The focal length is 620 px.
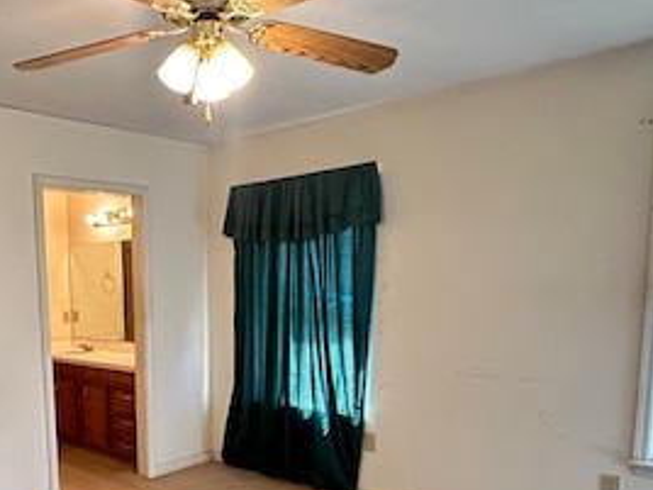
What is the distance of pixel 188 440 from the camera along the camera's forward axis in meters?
4.28

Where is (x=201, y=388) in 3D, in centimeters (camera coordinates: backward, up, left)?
(-442, -108, 95)

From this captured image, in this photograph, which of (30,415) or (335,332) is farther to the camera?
(335,332)

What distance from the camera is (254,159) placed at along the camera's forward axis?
4359 millimetres

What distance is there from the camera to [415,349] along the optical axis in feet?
12.1

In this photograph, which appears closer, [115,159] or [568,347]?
[568,347]

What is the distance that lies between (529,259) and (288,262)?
1.40 meters

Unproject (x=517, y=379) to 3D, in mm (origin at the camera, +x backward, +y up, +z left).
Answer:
(-3370, -721, -934)

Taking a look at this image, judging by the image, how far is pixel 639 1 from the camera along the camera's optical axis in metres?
2.75

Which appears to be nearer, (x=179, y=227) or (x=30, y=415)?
(x=30, y=415)

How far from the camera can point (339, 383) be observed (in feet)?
12.6

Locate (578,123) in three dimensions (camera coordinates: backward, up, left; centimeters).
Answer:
(-335, 50, -109)

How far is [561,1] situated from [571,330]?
1444mm

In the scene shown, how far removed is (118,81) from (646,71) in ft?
7.65

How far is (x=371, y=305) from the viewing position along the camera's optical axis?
3.81 meters

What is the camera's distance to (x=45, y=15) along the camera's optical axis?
7.47 ft

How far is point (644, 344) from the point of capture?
309 centimetres

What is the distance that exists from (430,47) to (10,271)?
236 cm

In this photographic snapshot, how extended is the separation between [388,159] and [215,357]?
1.82 m

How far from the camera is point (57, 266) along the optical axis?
5.47 metres

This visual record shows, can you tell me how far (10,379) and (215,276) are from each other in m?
1.71
